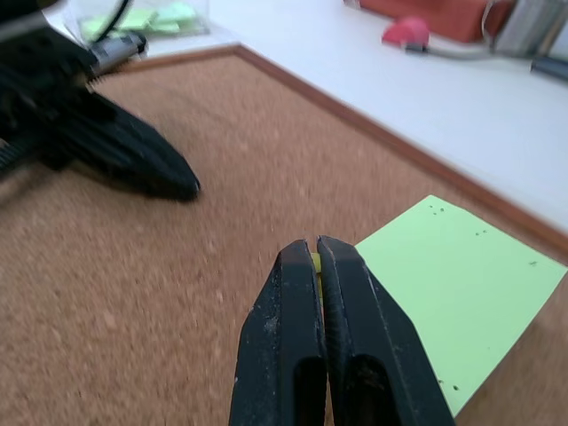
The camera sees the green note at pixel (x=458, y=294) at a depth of 127 millimeters.
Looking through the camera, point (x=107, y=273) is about 143 millimeters away.
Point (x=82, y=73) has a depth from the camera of 164 millimeters.
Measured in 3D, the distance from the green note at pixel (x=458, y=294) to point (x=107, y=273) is 137 millimeters.
